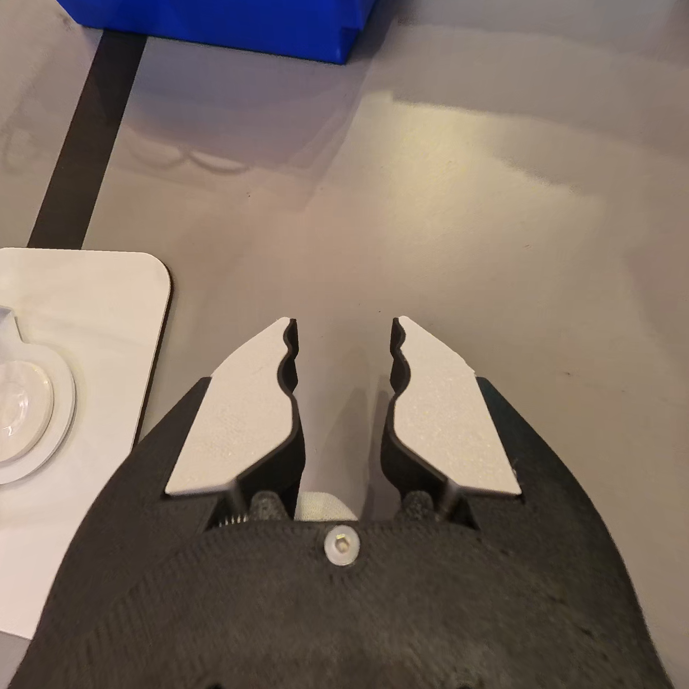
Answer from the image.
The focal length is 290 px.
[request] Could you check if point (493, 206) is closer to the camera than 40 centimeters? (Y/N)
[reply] Y
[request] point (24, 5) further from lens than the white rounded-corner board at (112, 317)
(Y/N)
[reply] Y
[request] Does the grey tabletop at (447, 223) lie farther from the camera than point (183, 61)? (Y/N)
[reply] N
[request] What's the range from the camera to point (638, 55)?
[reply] about 19.1 centimeters
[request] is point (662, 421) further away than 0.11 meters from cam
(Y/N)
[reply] Y
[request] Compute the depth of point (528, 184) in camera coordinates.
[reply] about 18.2 centimeters
